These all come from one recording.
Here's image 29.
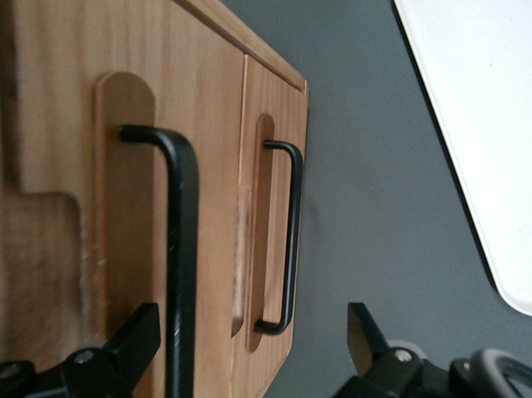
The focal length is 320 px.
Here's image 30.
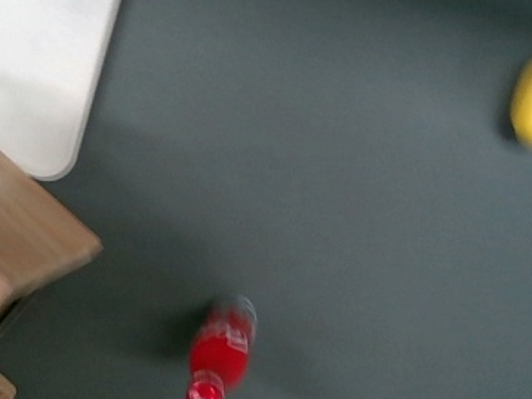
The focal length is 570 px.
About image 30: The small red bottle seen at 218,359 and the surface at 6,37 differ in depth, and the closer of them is the small red bottle seen at 218,359.
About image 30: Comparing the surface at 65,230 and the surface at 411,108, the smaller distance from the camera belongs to the surface at 65,230.
